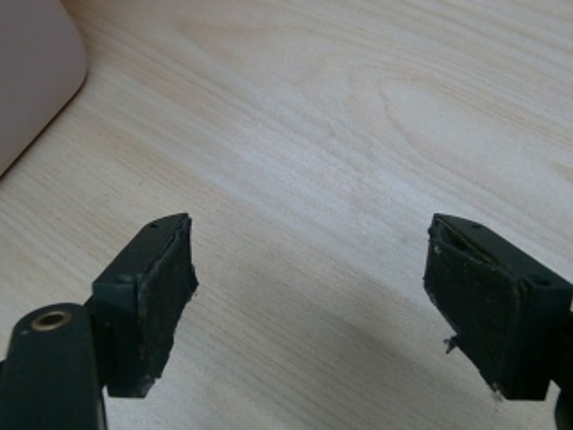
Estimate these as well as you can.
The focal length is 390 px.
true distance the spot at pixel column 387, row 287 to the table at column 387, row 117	6.5 centimetres
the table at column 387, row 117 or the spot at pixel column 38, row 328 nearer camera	the spot at pixel column 38, row 328
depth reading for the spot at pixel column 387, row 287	13.0 centimetres
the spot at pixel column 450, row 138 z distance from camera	14.7 centimetres
